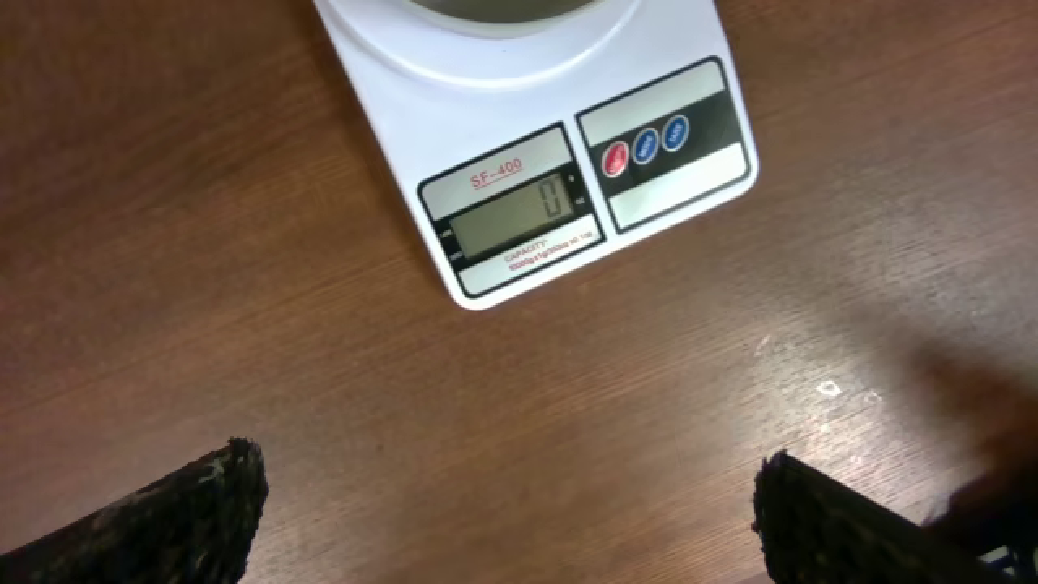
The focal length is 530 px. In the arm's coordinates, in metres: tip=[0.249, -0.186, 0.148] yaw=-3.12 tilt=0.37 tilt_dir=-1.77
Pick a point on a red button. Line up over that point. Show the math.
Red button: at (618, 153)
Going straight down, the gripper lands at: (489, 329)
Gap right in the image ≈ 0.056 m
Gap up in the image ≈ 0.081 m
Image right, in the arm's axes = (cos(yaw), sin(yaw)) = (cos(-3.12), sin(-3.12)) = (-1.000, -0.022)
Image up, in the arm's axes = (-sin(yaw), cos(yaw)) = (0.022, -1.000)
Move = gap right × image right + gap up × image up = 0.056 × (-1.000, -0.022) + 0.081 × (0.022, -1.000) = (-0.054, -0.082) m
Goal = tip + move = (0.249, -0.186) + (-0.054, -0.082) = (0.195, -0.268) m
Distance to move = √((-0.054)² + (-0.082)²) = 0.098 m
Already lined up (within 0.02 m)? 0.098 ≥ 0.02, so no
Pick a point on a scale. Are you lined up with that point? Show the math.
Scale: at (557, 111)
Going straight down, the gripper lands at: (489, 329)
Gap right in the image ≈ 0.027 m
Gap up in the image ≈ 0.097 m
Image right, in the arm's axes = (cos(yaw), sin(yaw)) = (cos(-3.12), sin(-3.12)) = (-1.000, -0.022)
Image up, in the arm's axes = (-sin(yaw), cos(yaw)) = (0.022, -1.000)
Move = gap right × image right + gap up × image up = 0.027 × (-1.000, -0.022) + 0.097 × (0.022, -1.000) = (-0.025, -0.098) m
Goal = tip + move = (0.249, -0.186) + (-0.025, -0.098) = (0.224, -0.284) m
Distance to move = √((-0.025)² + (-0.098)²) = 0.101 m
Lined up (within 0.02 m)? 0.101 ≥ 0.02, so no
